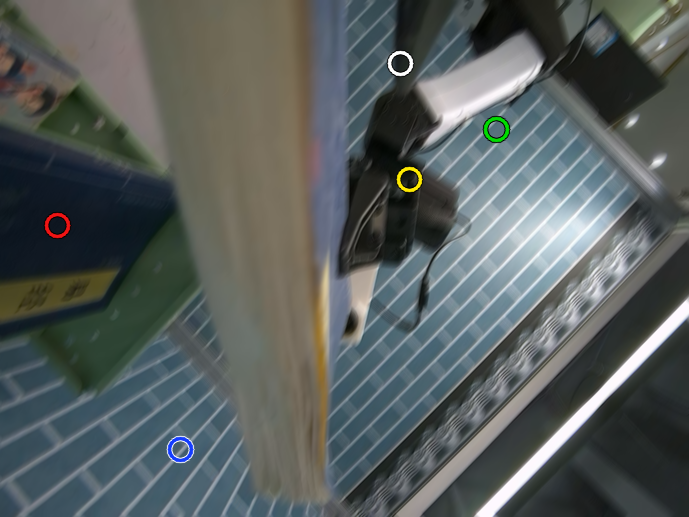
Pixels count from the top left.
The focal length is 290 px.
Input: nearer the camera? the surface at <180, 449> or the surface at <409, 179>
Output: the surface at <409, 179>
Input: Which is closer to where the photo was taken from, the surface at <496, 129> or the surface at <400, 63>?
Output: the surface at <400, 63>
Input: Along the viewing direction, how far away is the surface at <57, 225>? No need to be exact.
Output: 19 cm
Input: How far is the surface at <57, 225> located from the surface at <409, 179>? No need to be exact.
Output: 23 cm
